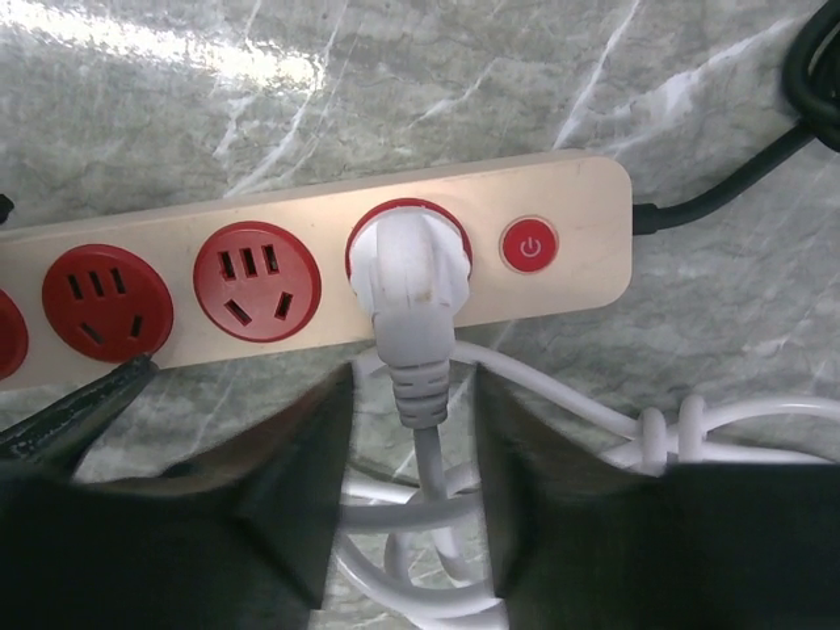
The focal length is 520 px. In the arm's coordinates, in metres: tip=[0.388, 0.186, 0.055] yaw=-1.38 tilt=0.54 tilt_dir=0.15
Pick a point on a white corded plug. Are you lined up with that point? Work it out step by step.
White corded plug: pixel (410, 281)
Where the gripper would land: (411, 376)
Error right in the picture ≈ 0.001 m
Error up in the picture ≈ 0.031 m
Picture right, in the arm's axes = (cos(yaw), sin(yaw)) = (cos(-1.38), sin(-1.38)) = (0.190, -0.982)
Picture up, in the arm's axes = (-sin(yaw), cos(yaw)) = (0.982, 0.190)
Move = error right · picture right + error up · picture up = 0.001 · (0.190, -0.982) + 0.031 · (0.982, 0.190) = (0.031, 0.005) m
Goal = tip + move = (0.388, 0.186) + (0.031, 0.005) = (0.419, 0.191) m
Length of the move = √(0.031² + 0.005²) = 0.031 m
Lined up (within 0.02 m)? 0.031 ≥ 0.02, so no
